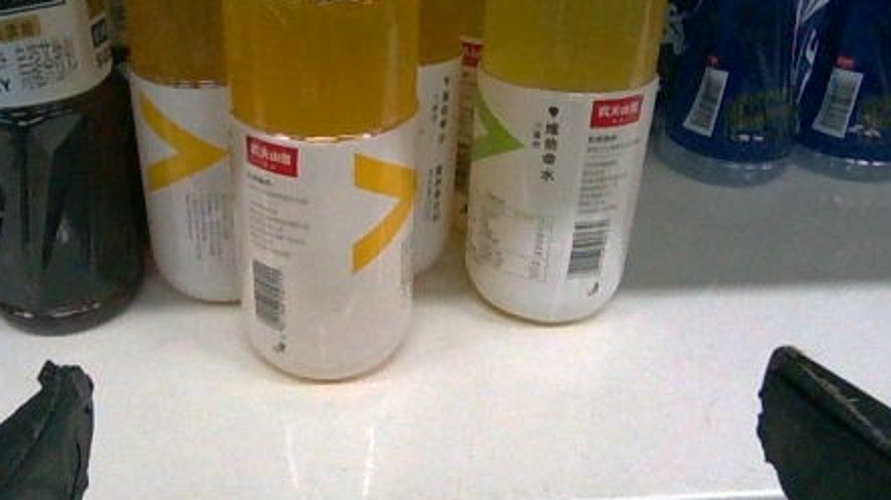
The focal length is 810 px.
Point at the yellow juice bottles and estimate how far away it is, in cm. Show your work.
Position in the image: (321, 107)
Endpoints: (232, 104), (418, 104)
Span in pixels = 418 − 232 = 186 px
Physical span ≈ 6.0 cm
Distance = focal length × physical span / span in pixels = 810 × 6.0 / 186 = 26.1 cm
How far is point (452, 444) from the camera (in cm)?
26.9
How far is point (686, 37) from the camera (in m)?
0.447
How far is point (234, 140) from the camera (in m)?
0.259
